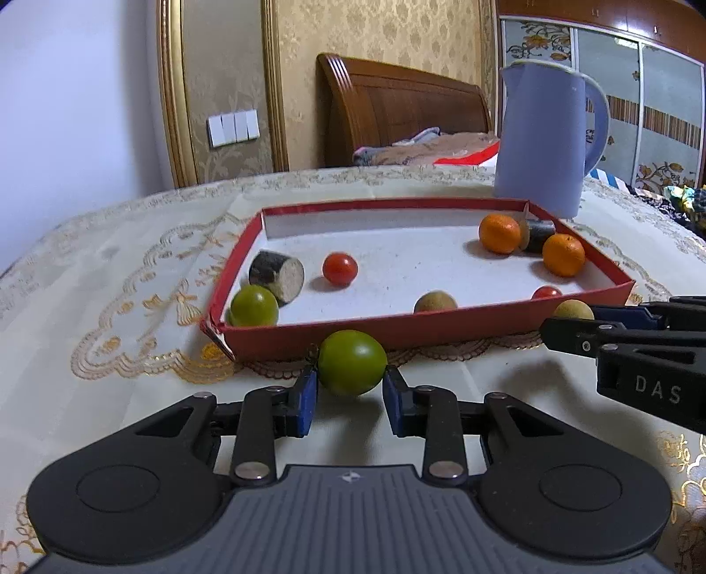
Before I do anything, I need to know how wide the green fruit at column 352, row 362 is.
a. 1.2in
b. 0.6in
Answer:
a
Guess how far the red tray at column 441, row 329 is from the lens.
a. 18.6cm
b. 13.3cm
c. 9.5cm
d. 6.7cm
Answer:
a
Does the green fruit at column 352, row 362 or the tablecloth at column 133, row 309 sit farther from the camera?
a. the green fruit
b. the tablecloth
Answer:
b
